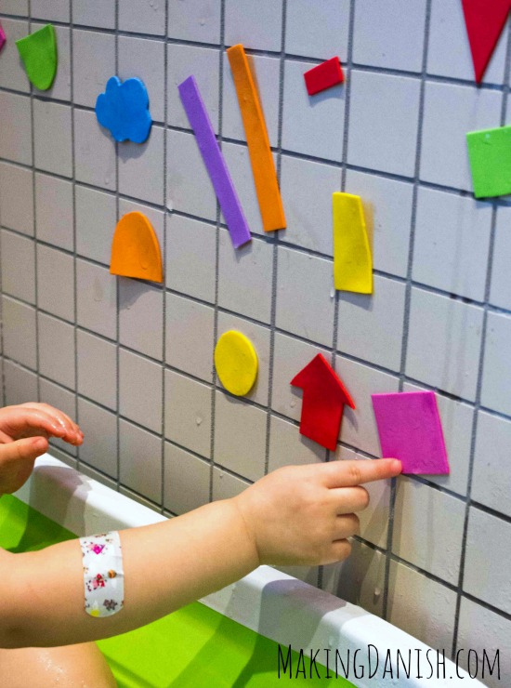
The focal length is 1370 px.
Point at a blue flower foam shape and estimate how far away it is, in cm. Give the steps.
Position in the image: (124, 110)
Opposite edges: (113, 76), (136, 142)
Apparent size = √((136 − 113)² + (142 − 76)²) = 70 px
Physical size ≈ 5.7 cm
Depth = focal length × physical size ÷ apparent size = 1370 × 5.7 ÷ 70 = 111.6 cm
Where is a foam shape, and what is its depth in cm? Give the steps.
Position in the image: (256, 140)
Opposite edges: (236, 46), (277, 228)
Apparent size = √((277 − 236)² + (228 − 46)²) = 187 px
Physical size ≈ 14.0 cm
Depth = focal length × physical size ÷ apparent size = 1370 × 14.0 ÷ 187 = 102.6 cm
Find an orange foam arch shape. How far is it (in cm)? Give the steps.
Position in the image: (136, 249)
Opposite edges: (127, 213), (143, 279)
Apparent size = √((143 − 127)² + (279 − 213)²) = 68 px
Physical size ≈ 5.7 cm
Depth = focal length × physical size ÷ apparent size = 1370 × 5.7 ÷ 68 = 114.8 cm
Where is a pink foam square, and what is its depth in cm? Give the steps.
Position in the image: (412, 431)
Opposite edges: (390, 394), (437, 474)
Apparent size = √((437 − 390)² + (474 − 394)²) = 93 px
Physical size ≈ 6.7 cm
Depth = focal length × physical size ÷ apparent size = 1370 × 6.7 ÷ 93 = 98.7 cm
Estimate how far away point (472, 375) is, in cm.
94.2
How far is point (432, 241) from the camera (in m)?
0.940
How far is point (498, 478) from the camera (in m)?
0.944
